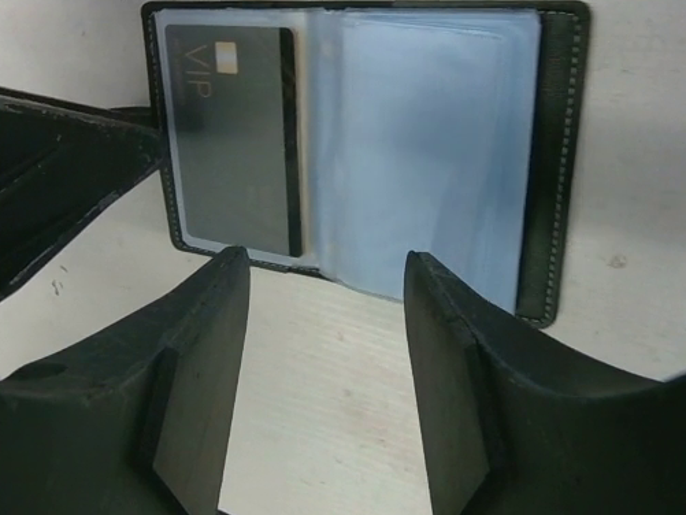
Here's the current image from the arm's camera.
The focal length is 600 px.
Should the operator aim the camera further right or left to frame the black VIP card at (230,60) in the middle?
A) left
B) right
A
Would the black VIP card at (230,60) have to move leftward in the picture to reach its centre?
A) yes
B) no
B
